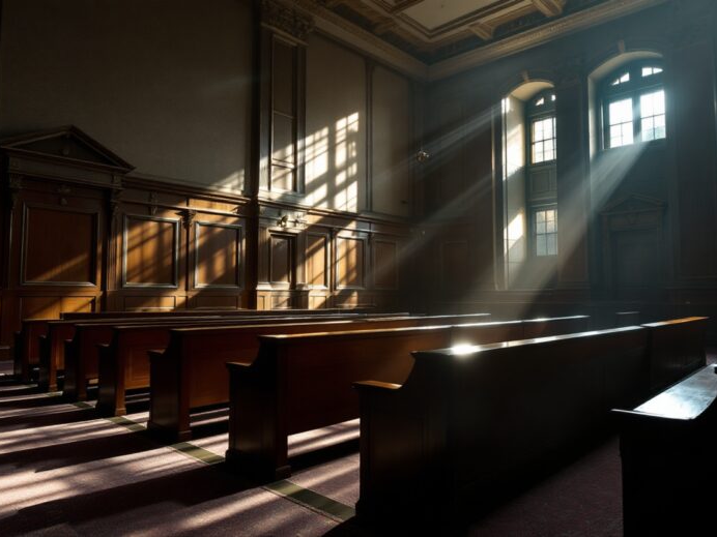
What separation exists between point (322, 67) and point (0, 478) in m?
10.5

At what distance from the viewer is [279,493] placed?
2549mm

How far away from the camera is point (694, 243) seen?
32.8 ft

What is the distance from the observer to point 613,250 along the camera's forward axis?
11383mm

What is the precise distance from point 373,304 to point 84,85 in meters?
7.33

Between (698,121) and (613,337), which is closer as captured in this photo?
(613,337)

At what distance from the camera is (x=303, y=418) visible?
297 cm

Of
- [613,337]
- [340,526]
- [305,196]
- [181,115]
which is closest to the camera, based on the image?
[340,526]

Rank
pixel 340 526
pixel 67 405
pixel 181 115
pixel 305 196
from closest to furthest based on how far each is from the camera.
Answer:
pixel 340 526, pixel 67 405, pixel 181 115, pixel 305 196

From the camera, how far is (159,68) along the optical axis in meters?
9.04

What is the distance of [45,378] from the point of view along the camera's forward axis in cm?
516

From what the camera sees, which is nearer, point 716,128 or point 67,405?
point 67,405

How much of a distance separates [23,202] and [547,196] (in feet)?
35.8

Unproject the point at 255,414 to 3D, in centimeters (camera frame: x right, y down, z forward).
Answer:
(-57, 80, 289)

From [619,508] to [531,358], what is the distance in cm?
74

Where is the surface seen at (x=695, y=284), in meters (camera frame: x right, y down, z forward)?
(6.24, 0.29, 9.85)

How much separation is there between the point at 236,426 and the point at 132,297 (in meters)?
6.35

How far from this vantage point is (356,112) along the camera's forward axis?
12.4 m

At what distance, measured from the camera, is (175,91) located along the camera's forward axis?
9.25m

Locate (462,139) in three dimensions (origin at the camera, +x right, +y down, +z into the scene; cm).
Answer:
(265, -330, 1351)

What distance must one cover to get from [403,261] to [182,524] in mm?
11593

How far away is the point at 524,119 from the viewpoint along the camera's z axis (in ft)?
44.3

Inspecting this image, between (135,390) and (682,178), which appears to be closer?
(135,390)
